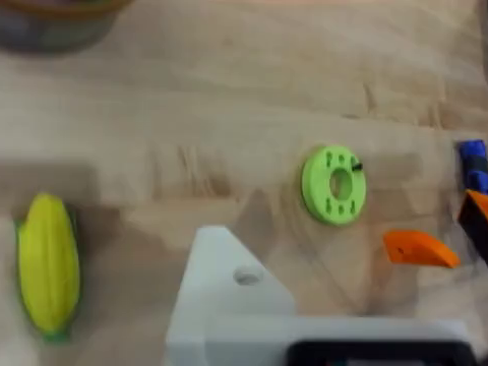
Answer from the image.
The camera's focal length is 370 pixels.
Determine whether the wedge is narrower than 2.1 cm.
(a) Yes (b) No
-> b
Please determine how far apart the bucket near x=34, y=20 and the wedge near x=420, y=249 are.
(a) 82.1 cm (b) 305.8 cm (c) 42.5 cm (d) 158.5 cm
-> c
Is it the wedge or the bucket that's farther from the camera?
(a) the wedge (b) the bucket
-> a
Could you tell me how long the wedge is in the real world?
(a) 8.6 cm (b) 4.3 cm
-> a
